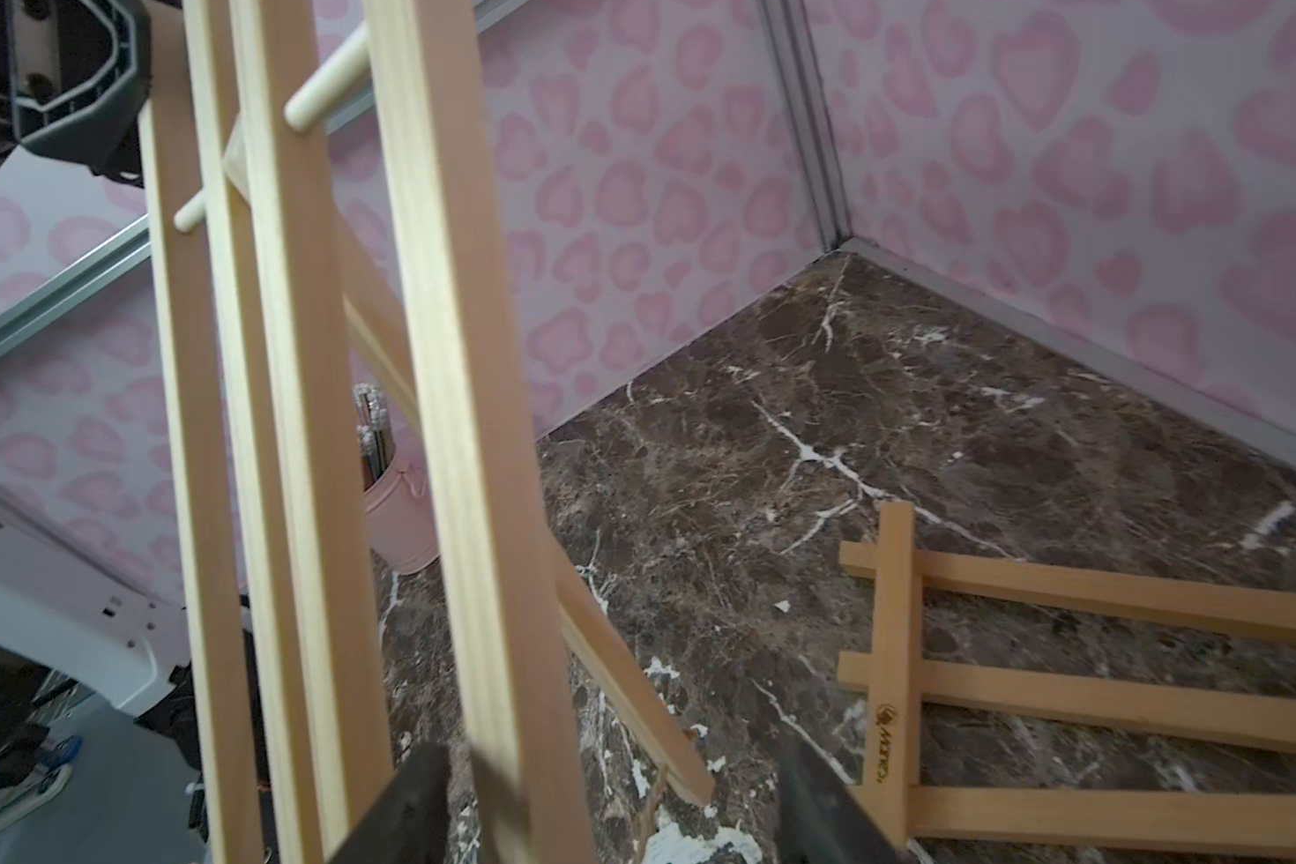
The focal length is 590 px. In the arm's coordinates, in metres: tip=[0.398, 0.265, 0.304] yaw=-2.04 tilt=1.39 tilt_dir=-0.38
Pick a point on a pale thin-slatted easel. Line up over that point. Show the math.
Pale thin-slatted easel: pixel (274, 253)
Spot straight below the gripper: (610, 772)
Gap right in the picture ~ -0.034 m
Gap up in the picture ~ 0.065 m
Picture right, in the arm's axes = (cos(yaw), sin(yaw)) = (cos(-2.04), sin(-2.04)) = (-0.452, -0.892)
Picture up, in the arm's axes = (-sin(yaw), cos(yaw)) = (0.892, -0.452)
Move = gap right * picture right + gap up * picture up = -0.034 * (-0.452, -0.892) + 0.065 * (0.892, -0.452) = (0.073, 0.001) m
New position = tip + move = (0.398, 0.265) + (0.073, 0.001) = (0.471, 0.266) m
Length of the move = sqrt(0.073**2 + 0.001**2) = 0.073 m
Already lined up (within 0.02 m)? 0.073 >= 0.02, so no
